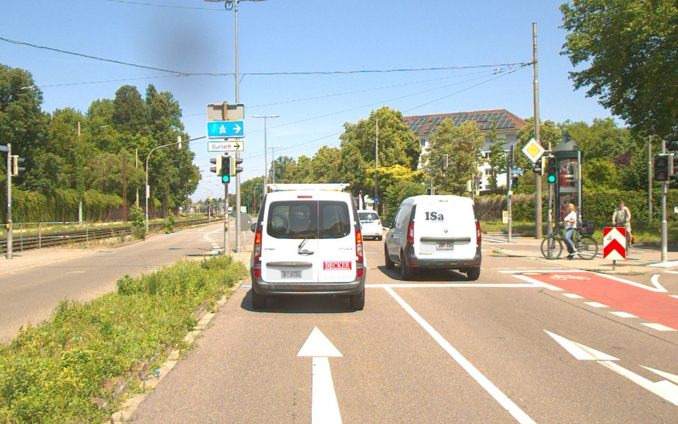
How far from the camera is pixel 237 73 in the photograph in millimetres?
24987

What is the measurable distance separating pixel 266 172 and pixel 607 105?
25987mm

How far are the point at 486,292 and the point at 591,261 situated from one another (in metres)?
8.89

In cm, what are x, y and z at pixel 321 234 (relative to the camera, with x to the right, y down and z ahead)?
(-25, 30, 1016)

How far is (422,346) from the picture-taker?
8.06 m

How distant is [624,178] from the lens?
54.9 m

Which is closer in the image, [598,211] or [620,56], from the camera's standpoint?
[620,56]

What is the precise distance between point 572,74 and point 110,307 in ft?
128

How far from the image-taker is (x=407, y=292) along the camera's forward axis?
13165 millimetres

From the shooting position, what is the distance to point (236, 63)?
81.4ft

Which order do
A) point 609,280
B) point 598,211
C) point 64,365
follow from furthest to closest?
1. point 598,211
2. point 609,280
3. point 64,365

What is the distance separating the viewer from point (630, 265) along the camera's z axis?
1966 cm

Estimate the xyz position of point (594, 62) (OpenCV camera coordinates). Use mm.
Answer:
(13492, -7524, 37775)

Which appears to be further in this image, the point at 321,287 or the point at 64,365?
the point at 321,287

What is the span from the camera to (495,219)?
57351 millimetres

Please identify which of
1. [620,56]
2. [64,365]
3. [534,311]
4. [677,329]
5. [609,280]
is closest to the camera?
[64,365]

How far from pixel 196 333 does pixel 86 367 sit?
9.68ft

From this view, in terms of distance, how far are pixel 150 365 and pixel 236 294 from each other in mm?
6244

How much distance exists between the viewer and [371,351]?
25.3 feet

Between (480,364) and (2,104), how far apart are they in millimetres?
66520

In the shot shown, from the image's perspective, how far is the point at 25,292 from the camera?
44.1 ft

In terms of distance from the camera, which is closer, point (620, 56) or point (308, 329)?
point (308, 329)

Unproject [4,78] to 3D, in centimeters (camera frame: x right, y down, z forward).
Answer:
(-2935, -1116, 6092)
